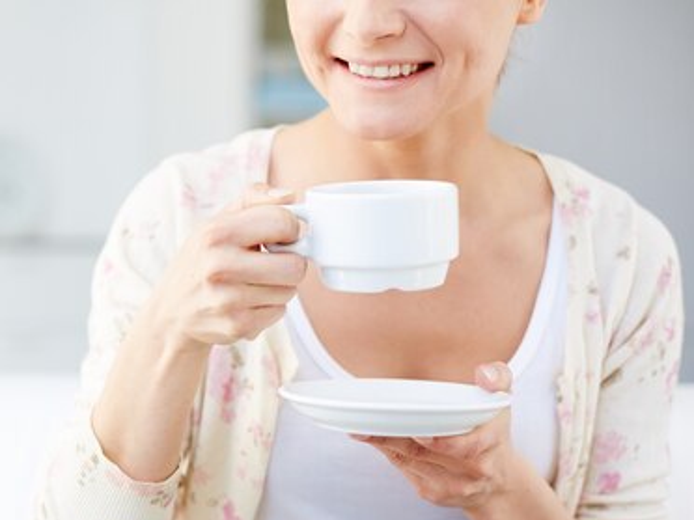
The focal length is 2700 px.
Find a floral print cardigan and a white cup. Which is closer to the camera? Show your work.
Floral print cardigan: at (245, 403), depth ≈ 192.2 cm
White cup: at (379, 233), depth ≈ 163.9 cm
Depths: 163.9 < 192.2
Closer to the camera: white cup
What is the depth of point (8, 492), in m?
2.276
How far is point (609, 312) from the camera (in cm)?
197.2
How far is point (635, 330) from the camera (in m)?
1.997
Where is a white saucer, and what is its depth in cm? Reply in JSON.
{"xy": [394, 405], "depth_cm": 164.5}
